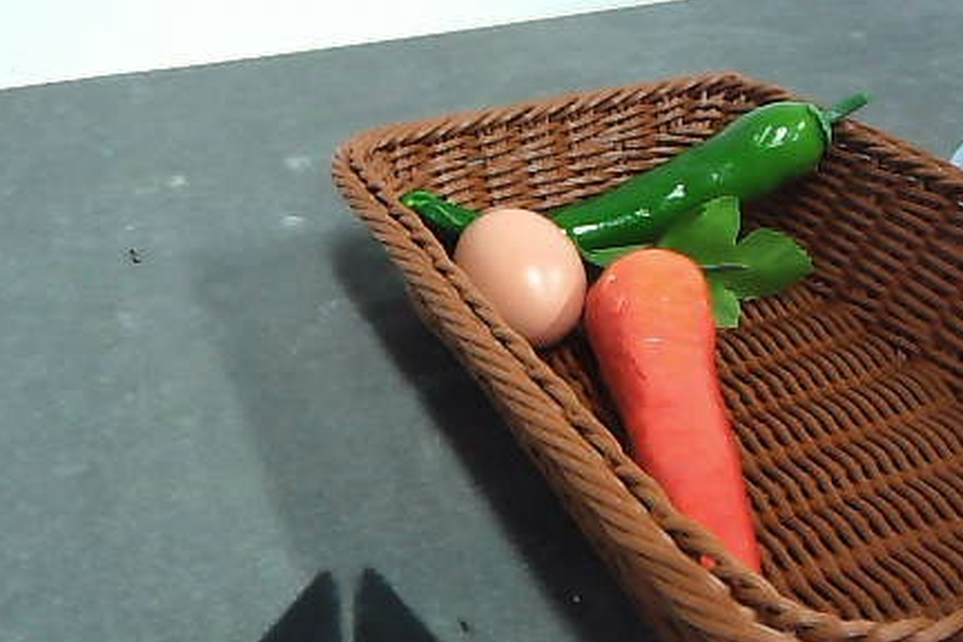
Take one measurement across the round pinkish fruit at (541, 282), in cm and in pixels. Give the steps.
Real size ≈ 5.3 cm
Opposite edges: (477, 218), (579, 320)
Size in the image = √((579 - 477)² + (320 - 218)²) = 144 px
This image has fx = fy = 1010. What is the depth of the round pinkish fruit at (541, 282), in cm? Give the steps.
Distance = focal length × real size / size in the image = 1010 × 5.3 / 144 = 37.2 cm
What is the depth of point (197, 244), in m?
0.48
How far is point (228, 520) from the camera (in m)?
0.32
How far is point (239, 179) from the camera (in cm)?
54.3
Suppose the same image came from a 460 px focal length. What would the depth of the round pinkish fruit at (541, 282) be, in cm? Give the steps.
Distance = focal length × real size / size in the image = 460 × 5.3 / 144 = 16.9 cm
